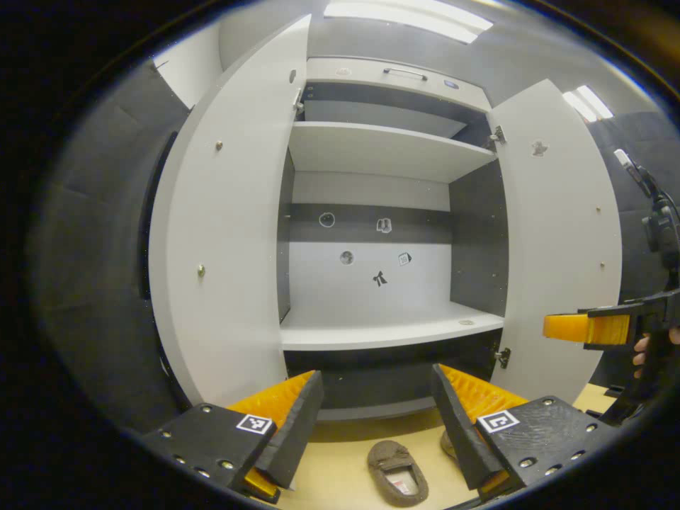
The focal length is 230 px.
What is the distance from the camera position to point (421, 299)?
61.0 centimetres

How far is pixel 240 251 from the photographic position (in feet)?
0.65

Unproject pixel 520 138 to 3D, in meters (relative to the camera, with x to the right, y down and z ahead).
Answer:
(0.391, -0.307, 0.319)

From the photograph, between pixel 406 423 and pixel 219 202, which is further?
pixel 406 423

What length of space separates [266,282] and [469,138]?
0.68 meters

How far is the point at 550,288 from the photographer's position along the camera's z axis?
268 millimetres

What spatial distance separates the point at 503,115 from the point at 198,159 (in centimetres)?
64.5

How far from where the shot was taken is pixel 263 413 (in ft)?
0.28

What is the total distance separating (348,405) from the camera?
37.6cm

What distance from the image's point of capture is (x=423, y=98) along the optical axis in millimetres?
425

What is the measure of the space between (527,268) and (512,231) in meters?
0.10

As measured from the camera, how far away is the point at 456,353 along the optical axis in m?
0.53

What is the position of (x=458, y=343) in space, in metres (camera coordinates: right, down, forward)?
(0.327, 0.289, 0.530)

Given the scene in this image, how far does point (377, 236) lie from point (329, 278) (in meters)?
0.18

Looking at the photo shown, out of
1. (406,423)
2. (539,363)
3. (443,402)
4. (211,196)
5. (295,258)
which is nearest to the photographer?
(443,402)

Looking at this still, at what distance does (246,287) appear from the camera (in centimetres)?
21.1

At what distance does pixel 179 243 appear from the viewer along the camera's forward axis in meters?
0.10

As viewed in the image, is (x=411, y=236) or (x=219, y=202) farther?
(x=411, y=236)

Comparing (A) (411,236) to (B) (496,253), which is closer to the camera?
(B) (496,253)

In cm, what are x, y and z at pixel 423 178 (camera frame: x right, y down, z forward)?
(24.4, -26.6, 61.2)

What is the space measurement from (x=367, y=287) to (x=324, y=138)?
43.4cm

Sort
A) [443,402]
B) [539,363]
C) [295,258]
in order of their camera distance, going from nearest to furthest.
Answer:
[443,402] < [539,363] < [295,258]

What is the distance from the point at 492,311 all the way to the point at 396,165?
485mm
